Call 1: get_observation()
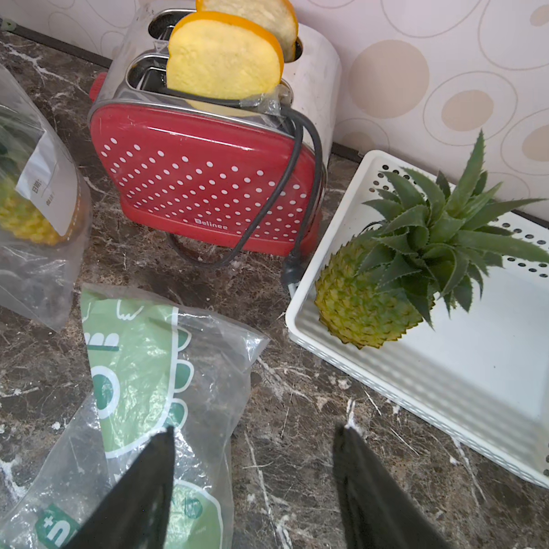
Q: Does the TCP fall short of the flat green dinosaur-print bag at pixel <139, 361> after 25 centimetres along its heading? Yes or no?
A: no
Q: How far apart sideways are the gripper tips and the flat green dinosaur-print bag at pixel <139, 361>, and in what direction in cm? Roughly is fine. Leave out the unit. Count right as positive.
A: -11
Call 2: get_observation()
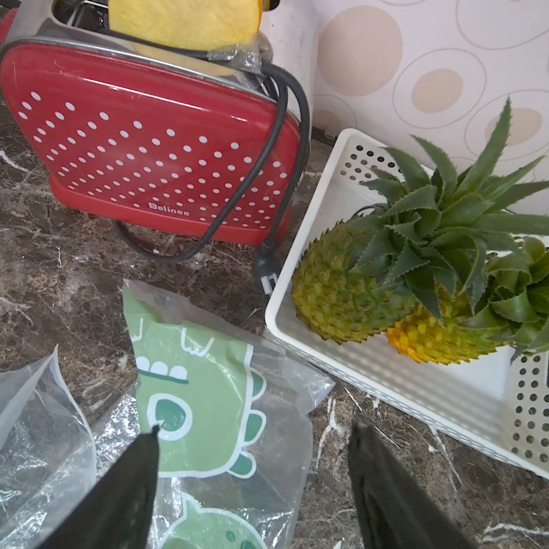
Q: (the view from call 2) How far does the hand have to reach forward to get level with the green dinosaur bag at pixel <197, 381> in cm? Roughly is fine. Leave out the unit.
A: 13
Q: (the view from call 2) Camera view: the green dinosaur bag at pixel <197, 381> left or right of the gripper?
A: left
